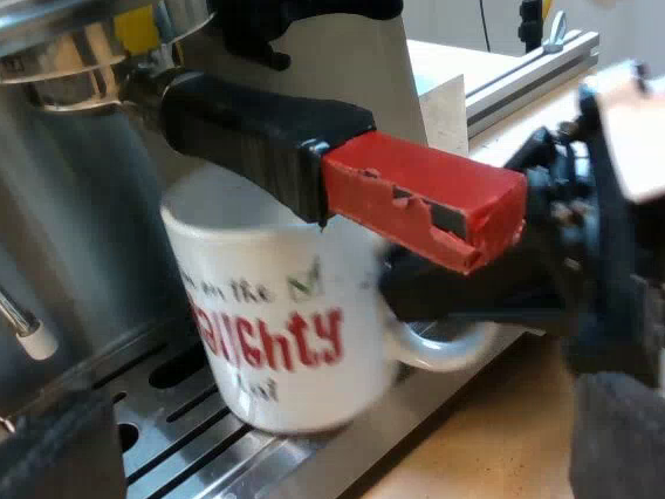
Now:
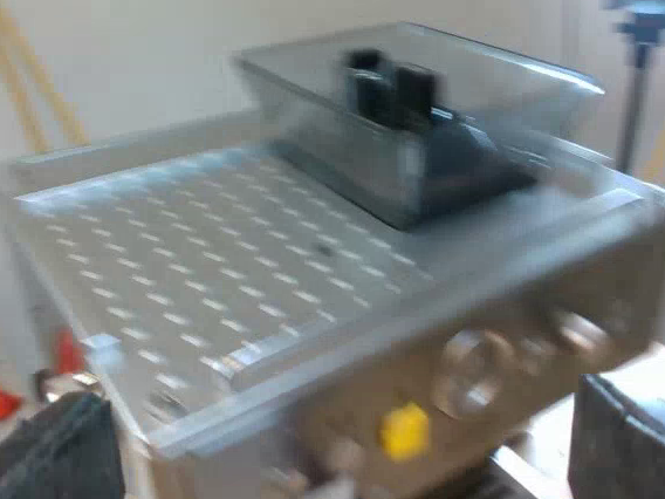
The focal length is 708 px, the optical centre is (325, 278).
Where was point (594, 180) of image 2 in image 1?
out of view
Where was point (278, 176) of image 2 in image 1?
out of view
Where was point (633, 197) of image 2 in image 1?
out of view
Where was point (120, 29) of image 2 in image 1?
out of view
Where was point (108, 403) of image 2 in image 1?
on the gripper
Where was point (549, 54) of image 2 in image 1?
out of view
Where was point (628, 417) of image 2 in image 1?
on the gripper
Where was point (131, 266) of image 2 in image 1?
out of view
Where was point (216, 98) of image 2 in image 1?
out of view
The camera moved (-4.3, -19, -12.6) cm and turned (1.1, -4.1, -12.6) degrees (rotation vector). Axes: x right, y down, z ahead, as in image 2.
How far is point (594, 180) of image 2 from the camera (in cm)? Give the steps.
Match in image 1: out of view, so can't triangulate
Depth by eye ≈ 40.0 cm
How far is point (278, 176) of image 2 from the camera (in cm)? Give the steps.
Match in image 1: out of view, so can't triangulate
Depth by eye ≈ 41.5 cm
